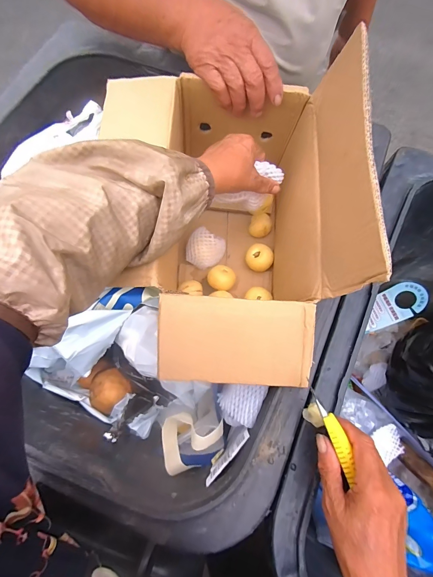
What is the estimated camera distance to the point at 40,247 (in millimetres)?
198

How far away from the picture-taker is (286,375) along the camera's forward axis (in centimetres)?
32.5

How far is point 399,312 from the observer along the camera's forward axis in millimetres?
651

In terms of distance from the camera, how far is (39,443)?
33.0 cm

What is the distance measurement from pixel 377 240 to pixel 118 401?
0.455 metres

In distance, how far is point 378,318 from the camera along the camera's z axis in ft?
2.217

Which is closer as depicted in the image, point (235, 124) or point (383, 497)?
point (383, 497)

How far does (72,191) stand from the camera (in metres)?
0.244

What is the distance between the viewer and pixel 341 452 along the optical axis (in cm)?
28.0

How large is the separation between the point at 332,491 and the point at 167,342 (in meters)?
0.208

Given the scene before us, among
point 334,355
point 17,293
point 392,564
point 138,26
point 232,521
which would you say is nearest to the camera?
point 17,293

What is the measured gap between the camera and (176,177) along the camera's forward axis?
26.3 centimetres

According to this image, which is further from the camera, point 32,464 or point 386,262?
point 32,464

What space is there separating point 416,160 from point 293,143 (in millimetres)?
187

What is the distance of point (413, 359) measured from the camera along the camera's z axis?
547mm

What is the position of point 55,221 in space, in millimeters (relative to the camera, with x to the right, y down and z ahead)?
(-118, -49, 217)

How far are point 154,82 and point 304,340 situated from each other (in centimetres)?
36.6

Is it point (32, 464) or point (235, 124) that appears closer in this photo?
point (32, 464)

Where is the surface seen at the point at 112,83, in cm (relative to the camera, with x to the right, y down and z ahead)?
(-13.3, -26.4, 37.9)

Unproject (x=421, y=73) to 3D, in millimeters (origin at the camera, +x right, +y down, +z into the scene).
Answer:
(1197, -1260, 1722)

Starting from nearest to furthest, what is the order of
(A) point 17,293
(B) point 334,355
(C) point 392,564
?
(A) point 17,293, (C) point 392,564, (B) point 334,355

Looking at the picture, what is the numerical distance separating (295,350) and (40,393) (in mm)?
425

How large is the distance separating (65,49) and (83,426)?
0.617m
